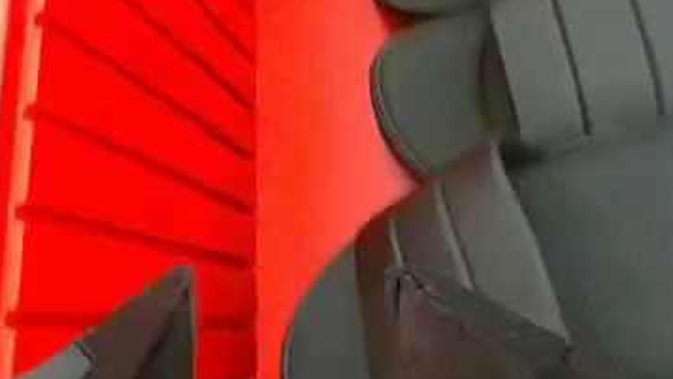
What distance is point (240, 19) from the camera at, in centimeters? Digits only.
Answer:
35.8
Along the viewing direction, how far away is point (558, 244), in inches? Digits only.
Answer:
10.7
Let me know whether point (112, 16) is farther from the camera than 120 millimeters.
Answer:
Yes.
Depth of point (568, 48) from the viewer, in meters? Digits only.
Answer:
0.285
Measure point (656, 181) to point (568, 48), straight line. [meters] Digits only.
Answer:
0.067
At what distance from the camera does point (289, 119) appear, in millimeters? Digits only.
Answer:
365
